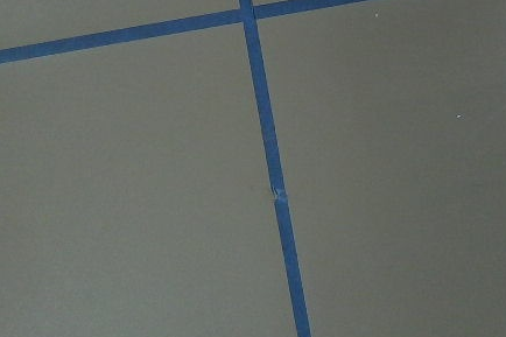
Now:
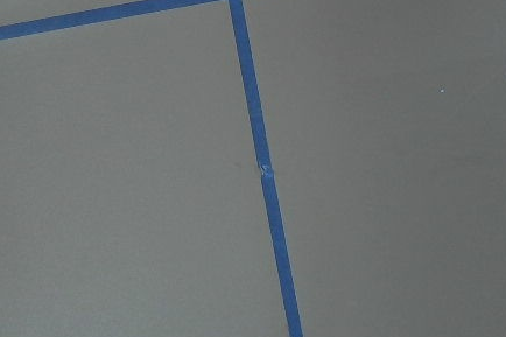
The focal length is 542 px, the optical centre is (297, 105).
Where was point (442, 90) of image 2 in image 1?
[458, 116]
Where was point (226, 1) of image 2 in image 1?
[241, 24]
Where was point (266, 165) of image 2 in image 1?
[280, 189]
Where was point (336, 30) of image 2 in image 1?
[351, 55]
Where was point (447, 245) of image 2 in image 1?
[461, 272]
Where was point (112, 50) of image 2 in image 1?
[124, 73]
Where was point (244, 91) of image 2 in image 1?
[258, 115]
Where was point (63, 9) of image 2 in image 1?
[75, 31]
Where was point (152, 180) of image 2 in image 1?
[164, 204]
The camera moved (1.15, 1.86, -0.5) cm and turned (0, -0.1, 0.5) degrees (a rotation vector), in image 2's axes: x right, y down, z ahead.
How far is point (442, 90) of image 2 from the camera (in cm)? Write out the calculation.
Same point in image 1: (458, 116)
Lens distortion: small
Without the rotation = (458, 116) rotated by (0, 0.1, -0.5) degrees = (459, 115)
Disparity in y = 115 − 90 = 25 px
Pixels from centre = 115 − 105 = 10 px
Depth = (focal length × move down − pixels from centre × move ahead) / disparity = (542 × 1.86 − 10 × (-0.5)) / 25 = (1008.12 − (-5)) / 25 = 1013.12 / 25 = 40.5 cm
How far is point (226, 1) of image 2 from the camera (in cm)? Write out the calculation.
Same point in image 1: (241, 24)
Lens distortion: small
Without the rotation = (241, 24) rotated by (0, 0.1, -0.5) degrees = (241, 25)
Disparity in y = 25 − 1 = 24 px
Pixels from centre = 25 − 105 = -80 px
Depth = (focal length × move down − pixels from centre × move ahead) / disparity = (542 × 1.86 − (-80) × (-0.5)) / 24 = (1008.12 − 40) / 24 = 968.12 / 24 = 40.3 cm
